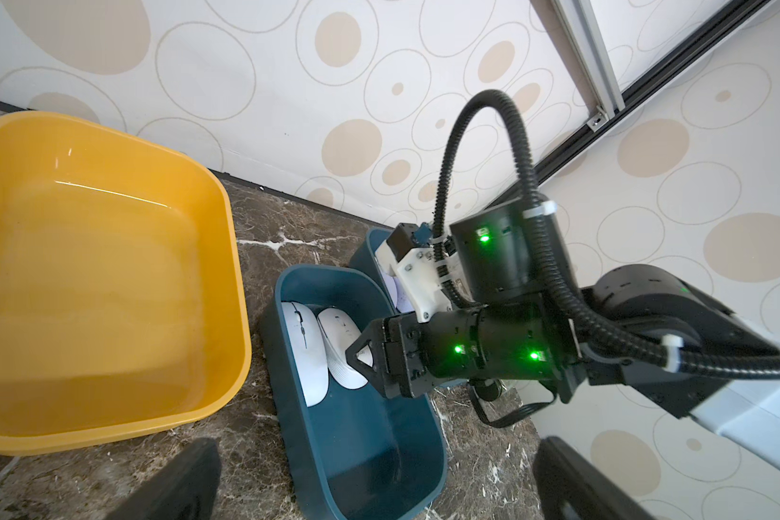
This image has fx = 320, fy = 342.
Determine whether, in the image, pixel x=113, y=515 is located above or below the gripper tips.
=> Below
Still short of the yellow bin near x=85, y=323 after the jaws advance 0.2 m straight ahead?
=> No
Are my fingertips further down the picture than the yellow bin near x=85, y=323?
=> Yes
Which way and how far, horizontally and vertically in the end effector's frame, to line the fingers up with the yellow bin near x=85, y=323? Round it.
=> Left: 0.22 m / down: 0.06 m
